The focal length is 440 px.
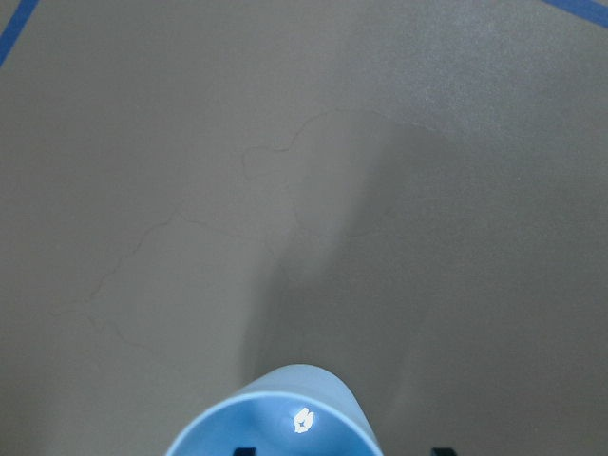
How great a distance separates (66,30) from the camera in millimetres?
243

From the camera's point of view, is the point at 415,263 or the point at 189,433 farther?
the point at 415,263

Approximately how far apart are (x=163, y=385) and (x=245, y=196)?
0.341ft

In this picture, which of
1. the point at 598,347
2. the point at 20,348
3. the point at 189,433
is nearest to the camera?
the point at 189,433

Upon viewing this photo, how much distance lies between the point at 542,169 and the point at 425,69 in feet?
0.250

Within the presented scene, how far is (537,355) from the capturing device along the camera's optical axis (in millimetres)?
206

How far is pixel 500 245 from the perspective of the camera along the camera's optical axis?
0.695ft

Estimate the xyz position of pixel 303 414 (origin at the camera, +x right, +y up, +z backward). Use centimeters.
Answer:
(0.0, -9.1, -21.2)

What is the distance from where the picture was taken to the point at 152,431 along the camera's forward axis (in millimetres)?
220

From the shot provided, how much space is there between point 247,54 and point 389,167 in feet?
0.316

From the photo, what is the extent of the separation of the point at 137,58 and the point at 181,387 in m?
0.175

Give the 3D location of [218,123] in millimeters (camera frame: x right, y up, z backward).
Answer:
(-45, 54, -230)

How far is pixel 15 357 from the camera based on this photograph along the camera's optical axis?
230 mm

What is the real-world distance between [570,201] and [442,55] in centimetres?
9.6

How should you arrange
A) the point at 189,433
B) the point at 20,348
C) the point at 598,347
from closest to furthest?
the point at 189,433, the point at 598,347, the point at 20,348

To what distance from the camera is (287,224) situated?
222 mm

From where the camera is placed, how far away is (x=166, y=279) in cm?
22.5

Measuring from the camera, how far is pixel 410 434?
208mm

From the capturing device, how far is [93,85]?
0.783 feet

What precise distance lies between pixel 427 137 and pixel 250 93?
94mm

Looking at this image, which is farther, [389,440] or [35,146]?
[35,146]

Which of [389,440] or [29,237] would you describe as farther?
[29,237]

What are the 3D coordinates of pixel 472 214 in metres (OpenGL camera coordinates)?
(0.082, 0.006, -0.214)
